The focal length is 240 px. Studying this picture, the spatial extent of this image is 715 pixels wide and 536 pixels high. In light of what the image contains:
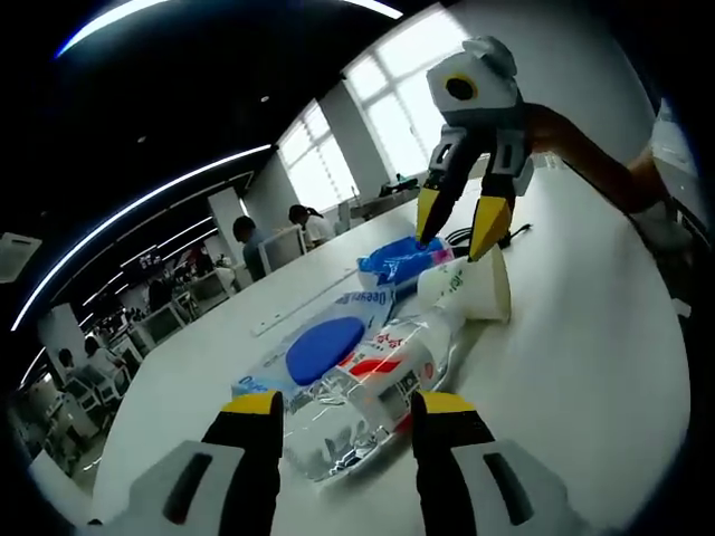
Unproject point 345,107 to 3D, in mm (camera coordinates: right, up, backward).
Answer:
(-104, 2363, -2558)

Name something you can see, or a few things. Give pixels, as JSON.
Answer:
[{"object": "bare forearm", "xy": [587, 156]}]

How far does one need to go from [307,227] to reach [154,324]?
6.456ft

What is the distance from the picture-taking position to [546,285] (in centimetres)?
20.0

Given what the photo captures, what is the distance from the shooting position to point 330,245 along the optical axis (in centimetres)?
102.9

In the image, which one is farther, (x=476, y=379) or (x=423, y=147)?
(x=423, y=147)

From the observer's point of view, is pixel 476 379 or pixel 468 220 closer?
pixel 476 379

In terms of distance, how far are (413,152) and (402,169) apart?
280 millimetres

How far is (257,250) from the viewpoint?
65.57 inches

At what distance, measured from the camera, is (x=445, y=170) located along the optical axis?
0.18 metres

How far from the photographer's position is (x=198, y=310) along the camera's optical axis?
7.812 ft

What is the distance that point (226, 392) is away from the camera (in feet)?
0.88

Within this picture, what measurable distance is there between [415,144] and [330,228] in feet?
4.50

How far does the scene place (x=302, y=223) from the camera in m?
2.45

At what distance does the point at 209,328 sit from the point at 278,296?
0.27 meters

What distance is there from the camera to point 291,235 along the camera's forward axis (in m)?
1.78

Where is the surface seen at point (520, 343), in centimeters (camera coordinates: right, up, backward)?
(14.2, -5.2, -16.0)

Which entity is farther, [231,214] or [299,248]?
[231,214]
